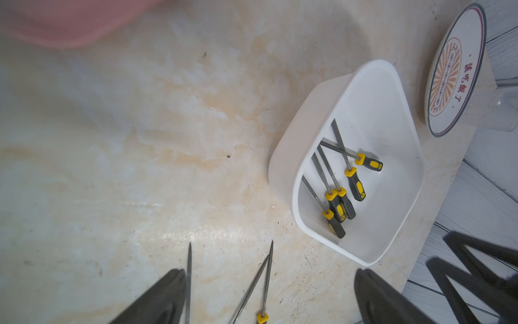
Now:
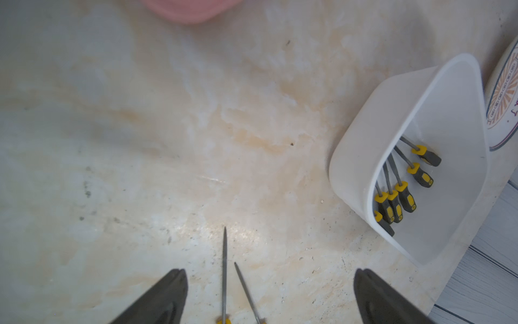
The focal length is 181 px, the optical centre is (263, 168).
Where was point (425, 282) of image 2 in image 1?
[395, 262]
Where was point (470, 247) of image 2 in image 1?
[435, 223]
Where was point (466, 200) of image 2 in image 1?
[413, 188]
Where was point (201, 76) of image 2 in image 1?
[104, 100]
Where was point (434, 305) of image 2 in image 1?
[407, 281]
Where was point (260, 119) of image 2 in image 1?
[186, 136]
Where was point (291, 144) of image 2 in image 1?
[228, 156]
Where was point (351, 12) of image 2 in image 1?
[272, 18]
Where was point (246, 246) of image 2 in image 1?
[194, 262]
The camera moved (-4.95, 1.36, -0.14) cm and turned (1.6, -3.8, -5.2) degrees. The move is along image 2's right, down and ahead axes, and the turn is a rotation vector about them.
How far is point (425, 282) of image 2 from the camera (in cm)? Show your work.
Same point in image 1: (395, 262)
Lens distortion: small, but non-square pixels can throw off triangulation
Depth by eye ~ 47.3 cm
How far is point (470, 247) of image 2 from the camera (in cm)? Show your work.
Same point in image 1: (435, 223)
Lens distortion: small, but non-square pixels can throw off triangulation
Depth by eye ~ 54.9 cm
